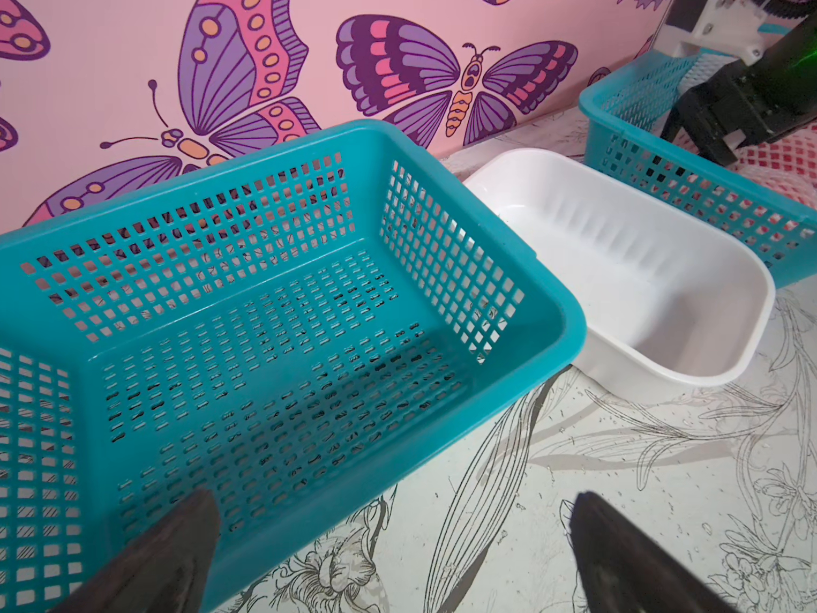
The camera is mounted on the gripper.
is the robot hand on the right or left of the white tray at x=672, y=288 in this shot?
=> Left
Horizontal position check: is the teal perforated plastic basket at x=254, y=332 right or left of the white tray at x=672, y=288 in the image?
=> Left
